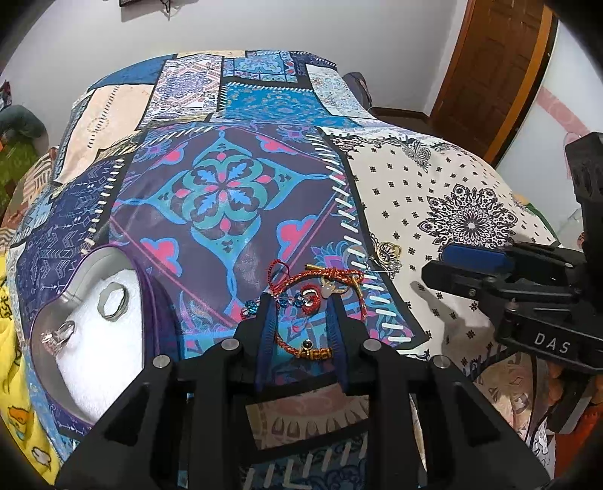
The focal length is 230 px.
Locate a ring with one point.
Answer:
(58, 335)

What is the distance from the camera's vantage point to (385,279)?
0.158m

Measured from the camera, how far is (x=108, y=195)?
0.142 meters

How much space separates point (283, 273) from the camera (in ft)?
0.479

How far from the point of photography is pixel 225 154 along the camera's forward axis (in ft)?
0.575

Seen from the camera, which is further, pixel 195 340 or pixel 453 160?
pixel 453 160

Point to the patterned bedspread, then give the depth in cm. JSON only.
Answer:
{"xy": [225, 196], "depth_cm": 15.9}

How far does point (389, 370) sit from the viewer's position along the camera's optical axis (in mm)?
63

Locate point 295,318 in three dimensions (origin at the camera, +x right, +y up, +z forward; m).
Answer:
(-0.004, -0.044, 0.132)

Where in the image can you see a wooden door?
(489, 68)

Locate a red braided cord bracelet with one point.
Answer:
(301, 349)

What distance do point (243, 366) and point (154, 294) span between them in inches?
2.40

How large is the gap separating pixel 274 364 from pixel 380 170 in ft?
0.612

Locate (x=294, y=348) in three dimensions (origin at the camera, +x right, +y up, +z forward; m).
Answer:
(-0.005, -0.059, 0.120)

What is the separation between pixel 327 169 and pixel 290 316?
12.0 cm

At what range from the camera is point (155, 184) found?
15.4 cm

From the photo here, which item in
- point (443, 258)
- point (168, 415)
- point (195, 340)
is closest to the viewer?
point (168, 415)

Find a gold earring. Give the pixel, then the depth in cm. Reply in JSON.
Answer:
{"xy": [388, 253], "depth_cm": 17.5}

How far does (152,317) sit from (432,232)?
0.708 ft

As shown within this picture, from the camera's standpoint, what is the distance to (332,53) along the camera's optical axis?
1099 millimetres

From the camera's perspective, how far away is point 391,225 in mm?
187

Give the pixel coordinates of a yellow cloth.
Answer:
(14,376)

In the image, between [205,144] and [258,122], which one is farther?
[258,122]
